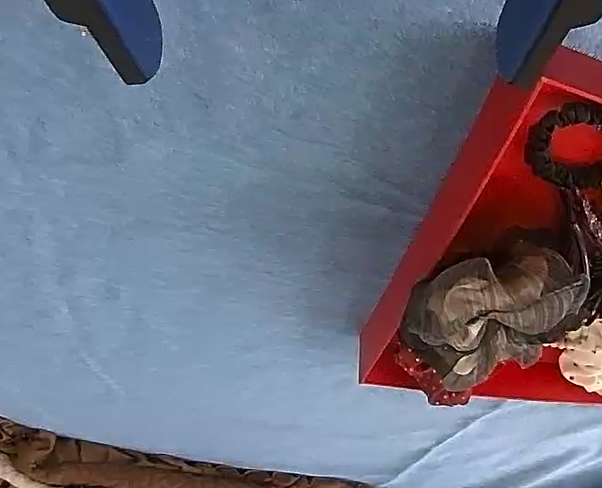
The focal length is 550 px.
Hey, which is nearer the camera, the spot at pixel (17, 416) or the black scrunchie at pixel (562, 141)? black scrunchie at pixel (562, 141)
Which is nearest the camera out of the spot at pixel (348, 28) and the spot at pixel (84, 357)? spot at pixel (348, 28)
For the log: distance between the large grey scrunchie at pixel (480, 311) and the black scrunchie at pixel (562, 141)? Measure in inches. 3.5
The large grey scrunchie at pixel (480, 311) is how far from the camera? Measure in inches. 8.5
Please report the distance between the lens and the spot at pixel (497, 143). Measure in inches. 7.9
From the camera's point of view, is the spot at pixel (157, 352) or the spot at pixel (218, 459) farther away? spot at pixel (218, 459)
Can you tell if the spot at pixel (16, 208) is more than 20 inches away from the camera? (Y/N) N
